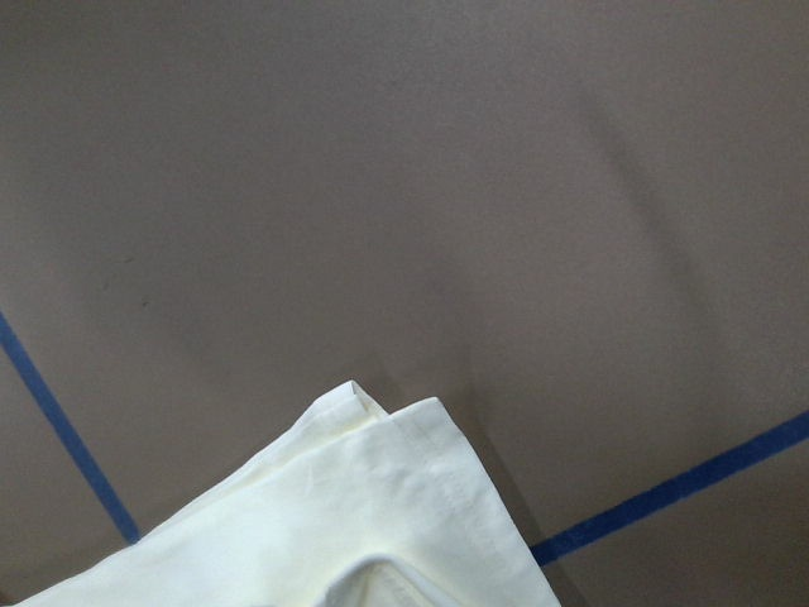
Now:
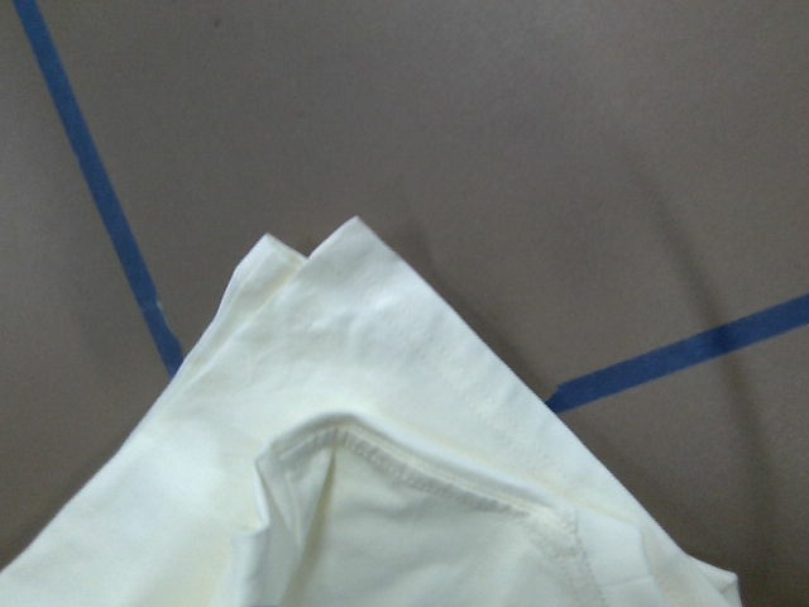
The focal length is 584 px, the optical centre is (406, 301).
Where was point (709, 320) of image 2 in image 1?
[584, 509]
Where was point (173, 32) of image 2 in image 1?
[110, 318]
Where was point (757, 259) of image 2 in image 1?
[614, 457]
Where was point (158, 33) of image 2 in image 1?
[98, 320]
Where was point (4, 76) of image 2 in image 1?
out of view
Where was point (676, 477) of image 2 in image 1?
out of view
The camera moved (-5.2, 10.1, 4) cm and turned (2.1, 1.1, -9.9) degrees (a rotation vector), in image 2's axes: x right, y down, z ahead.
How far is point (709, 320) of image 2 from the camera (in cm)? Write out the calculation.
In image 1: (584, 509)
Lens distortion: small
With the camera's turn undone = (584, 509) rotated by (-2.1, -1.1, 9.9) degrees = (534, 559)
Disparity in y = 559 - 320 = 239 px
Pixels from centre = 559 - 301 = 258 px
Depth = (focal length · move down - pixels from centre · move ahead) / disparity = (584 · 10.1 - 258 · 4) / 239 = (5898.4 - 1032) / 239 = 4866.4 / 239 = 20.4 cm
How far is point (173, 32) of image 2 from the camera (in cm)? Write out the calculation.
In image 1: (110, 318)
Lens distortion: small
With the camera's turn undone = (110, 318) rotated by (-2.1, -1.1, 9.9) degrees = (95, 287)
Disparity in y = 287 - 32 = 255 px
Pixels from centre = 287 - 301 = -14 px
Depth = (focal length · move down - pixels from centre · move ahead) / disparity = (584 · 10.1 - (-14) · 4) / 255 = (5898.4 - (-56)) / 255 = 5954.4 / 255 = 23.4 cm
